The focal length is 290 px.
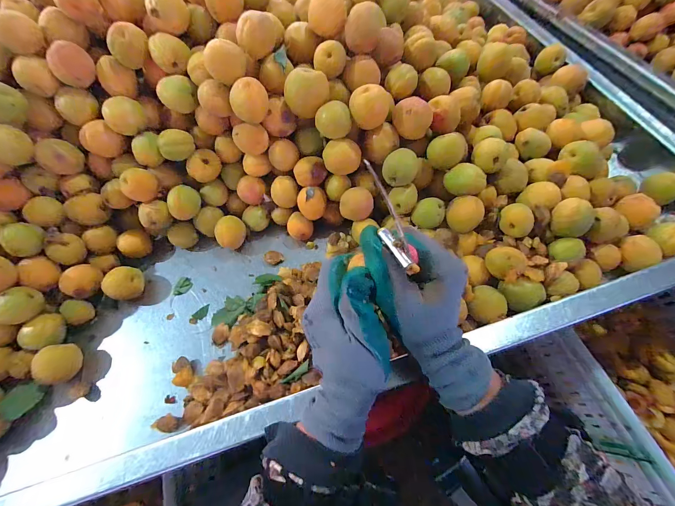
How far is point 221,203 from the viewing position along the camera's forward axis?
429 millimetres

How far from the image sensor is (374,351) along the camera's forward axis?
0.219 metres

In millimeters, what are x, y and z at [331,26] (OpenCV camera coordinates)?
(-7, -272, 352)

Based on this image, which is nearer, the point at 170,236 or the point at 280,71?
the point at 280,71

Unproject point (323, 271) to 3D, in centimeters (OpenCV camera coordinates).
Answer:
(-1.2, 1.6, 25.0)

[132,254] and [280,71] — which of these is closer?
[280,71]

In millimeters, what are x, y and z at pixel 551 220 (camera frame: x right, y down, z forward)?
(258, -39, 354)

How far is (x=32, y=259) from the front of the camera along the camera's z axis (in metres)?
0.361

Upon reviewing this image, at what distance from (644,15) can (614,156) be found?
27.8 centimetres

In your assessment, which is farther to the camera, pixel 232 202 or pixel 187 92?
pixel 232 202

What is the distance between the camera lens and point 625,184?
38.3cm

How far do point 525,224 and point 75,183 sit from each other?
1.878 feet

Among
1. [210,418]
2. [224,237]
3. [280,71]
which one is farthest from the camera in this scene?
[224,237]

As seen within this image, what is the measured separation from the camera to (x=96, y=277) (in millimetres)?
394

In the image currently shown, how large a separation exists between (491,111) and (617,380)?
0.524 m

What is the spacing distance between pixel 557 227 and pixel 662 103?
0.291 metres

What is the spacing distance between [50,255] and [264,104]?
1.067 feet

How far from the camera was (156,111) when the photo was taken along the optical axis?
15.79 inches

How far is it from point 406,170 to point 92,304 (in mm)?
445

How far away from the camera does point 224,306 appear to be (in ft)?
1.278

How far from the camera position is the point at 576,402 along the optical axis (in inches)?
20.39

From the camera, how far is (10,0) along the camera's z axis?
0.353m

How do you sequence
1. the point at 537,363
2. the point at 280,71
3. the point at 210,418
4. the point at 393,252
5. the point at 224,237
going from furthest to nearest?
the point at 537,363 → the point at 224,237 → the point at 280,71 → the point at 210,418 → the point at 393,252
